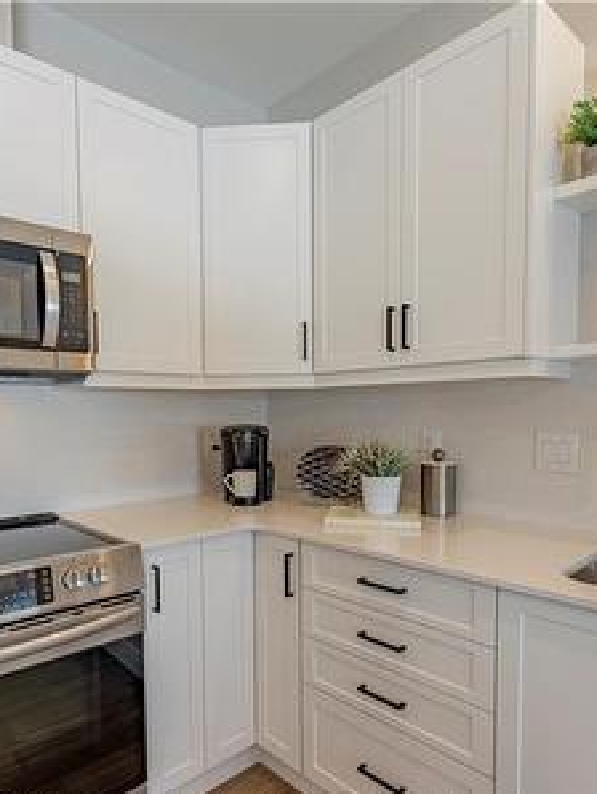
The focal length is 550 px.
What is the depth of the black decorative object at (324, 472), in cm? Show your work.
Endpoints: (295, 476), (358, 476)
Actual span ≈ 25.6 cm
Apparent span = 358 - 295 = 63 px
Distance from the camera = focal length × actual span / apparent span = 550 × 25.6 / 63 = 223.5 cm
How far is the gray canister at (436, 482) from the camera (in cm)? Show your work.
Endpoints: (438, 447), (438, 518)
Actual span ≈ 24.6 cm
Apparent span = 518 - 447 = 71 px
Distance from the camera = focal length × actual span / apparent span = 550 × 24.6 / 71 = 190.6 cm
